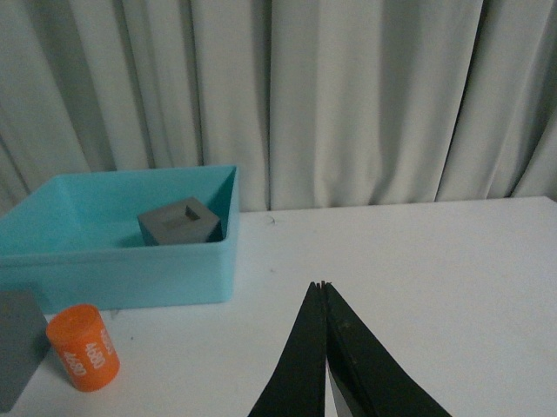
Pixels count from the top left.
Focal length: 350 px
**Figure out the length of the cylinder. In cm, please.**
9.3

